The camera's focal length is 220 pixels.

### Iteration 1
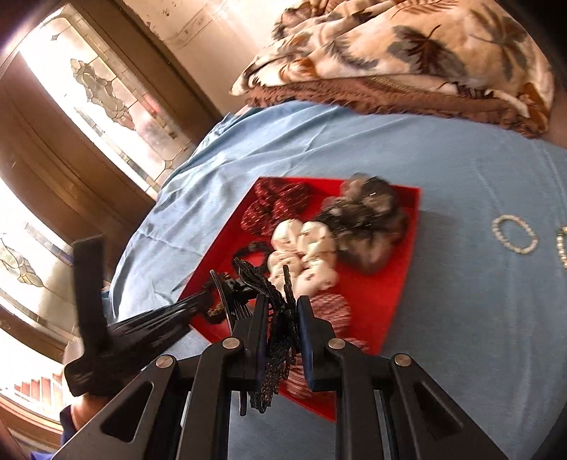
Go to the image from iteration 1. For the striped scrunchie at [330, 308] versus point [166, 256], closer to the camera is the striped scrunchie at [330, 308].

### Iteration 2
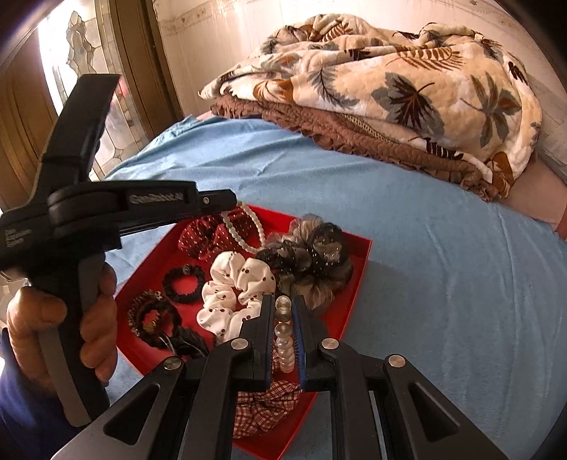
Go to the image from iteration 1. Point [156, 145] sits 84.8 cm from the camera.
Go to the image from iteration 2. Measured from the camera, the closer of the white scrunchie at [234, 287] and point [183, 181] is point [183, 181].
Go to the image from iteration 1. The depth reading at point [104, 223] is 73.9 cm.
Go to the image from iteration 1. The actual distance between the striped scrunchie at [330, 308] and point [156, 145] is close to 106.7 cm.
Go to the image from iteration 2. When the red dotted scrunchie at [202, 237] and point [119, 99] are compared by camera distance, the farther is point [119, 99].
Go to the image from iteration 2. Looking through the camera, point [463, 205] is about 28.9 cm away.
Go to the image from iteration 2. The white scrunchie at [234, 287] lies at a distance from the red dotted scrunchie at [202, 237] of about 8.2 cm.
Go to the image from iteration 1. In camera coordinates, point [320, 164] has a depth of 33.7 cm.
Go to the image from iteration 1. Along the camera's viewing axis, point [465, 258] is 16.2 cm out.
